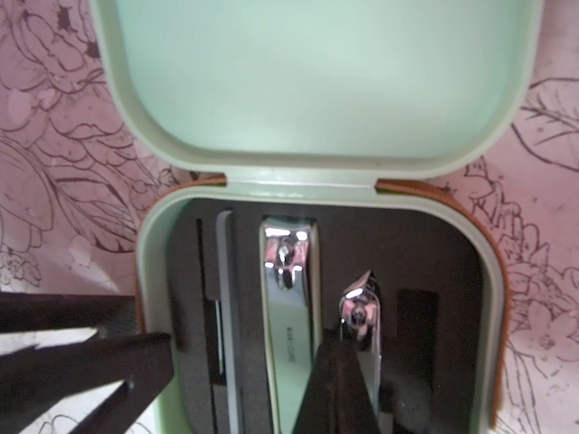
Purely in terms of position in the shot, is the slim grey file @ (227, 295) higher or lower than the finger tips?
Higher
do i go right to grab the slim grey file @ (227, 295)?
No
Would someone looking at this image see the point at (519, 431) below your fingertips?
Yes
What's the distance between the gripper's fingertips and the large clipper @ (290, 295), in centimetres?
~2.4 centimetres
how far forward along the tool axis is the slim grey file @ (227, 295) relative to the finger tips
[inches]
~0.4 inches
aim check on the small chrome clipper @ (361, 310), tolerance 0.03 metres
Yes
